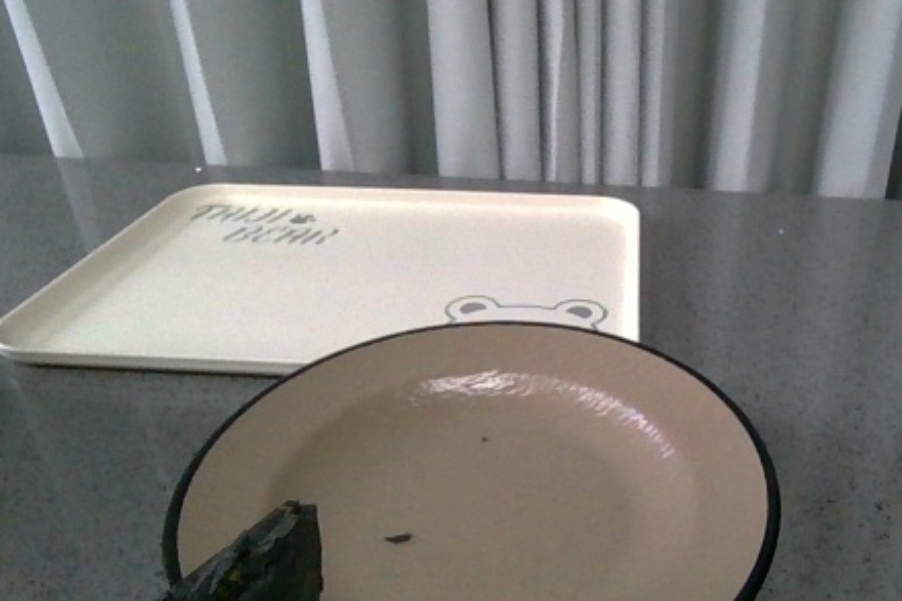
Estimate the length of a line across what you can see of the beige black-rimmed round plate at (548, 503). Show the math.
Real span ≈ 21.0 cm
Opposite edges: (167, 560), (777, 504)
Span in the image = √((777 − 167)² + (560 − 504)²) = 613 px
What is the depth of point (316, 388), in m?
0.362
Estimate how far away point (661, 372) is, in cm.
37.1
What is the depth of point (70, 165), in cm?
76.3
